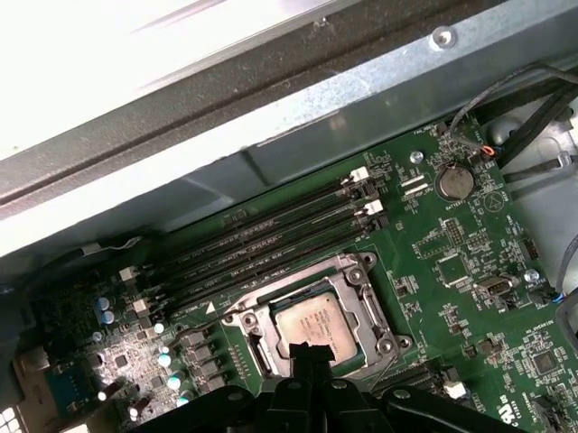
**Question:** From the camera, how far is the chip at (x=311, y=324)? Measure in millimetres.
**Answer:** 213 mm

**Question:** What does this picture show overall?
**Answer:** It shows a computer circuit board with a processor in its socket inside a metal case, with a dark gripper reaching in from the bottom edge.

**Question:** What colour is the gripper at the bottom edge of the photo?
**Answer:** The gripper is black.

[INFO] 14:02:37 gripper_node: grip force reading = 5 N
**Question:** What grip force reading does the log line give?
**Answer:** The log line gives a grip force reading of 5 N.

